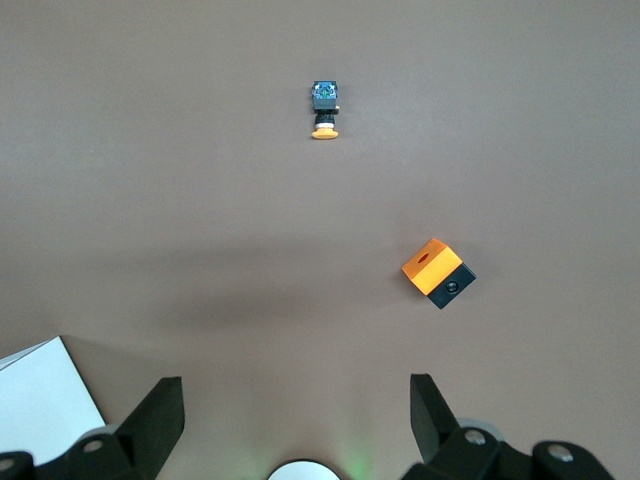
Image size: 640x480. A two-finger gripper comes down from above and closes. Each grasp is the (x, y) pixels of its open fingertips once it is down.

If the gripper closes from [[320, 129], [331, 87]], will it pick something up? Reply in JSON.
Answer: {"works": false, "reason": "too_narrow"}

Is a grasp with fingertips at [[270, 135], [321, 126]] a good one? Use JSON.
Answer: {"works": false, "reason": "finger_hits_object"}

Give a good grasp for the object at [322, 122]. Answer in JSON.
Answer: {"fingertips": [[307, 111], [345, 111]]}

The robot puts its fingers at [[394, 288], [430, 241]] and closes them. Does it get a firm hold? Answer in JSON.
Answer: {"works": false, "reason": "slips"}

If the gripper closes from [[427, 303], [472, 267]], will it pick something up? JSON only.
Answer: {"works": true}

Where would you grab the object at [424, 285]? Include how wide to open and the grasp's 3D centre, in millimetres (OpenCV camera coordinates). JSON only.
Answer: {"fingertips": [[419, 295], [455, 249]], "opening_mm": 88, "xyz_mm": [172, 47, 580]}

